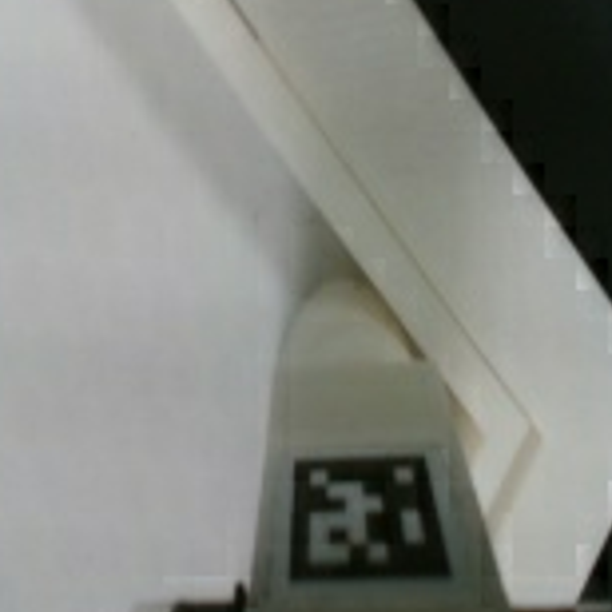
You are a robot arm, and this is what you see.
<question>The spot at pixel x=164, y=300 or the spot at pixel x=415, y=260, which one's closer?
Options: the spot at pixel x=415, y=260 | the spot at pixel x=164, y=300</question>
<answer>the spot at pixel x=415, y=260</answer>
<question>How far away does the spot at pixel x=566, y=482 sit from the point where this was shot?
Options: 5.0 inches | 2.3 inches</question>
<answer>5.0 inches</answer>
<question>Quick one: depth of the spot at pixel x=355, y=331?
Options: 2.8 inches | 9.7 inches | 1.5 inches | 5.2 inches</question>
<answer>5.2 inches</answer>
<question>Taking 10 inches as the threshold, is the spot at pixel x=168, y=307 beyond it from the camera?
Options: No | Yes</question>
<answer>No</answer>
<question>How far away does the spot at pixel x=65, y=101 sit from the point where this was shot?
Options: 5.4 inches | 2.8 inches</question>
<answer>5.4 inches</answer>
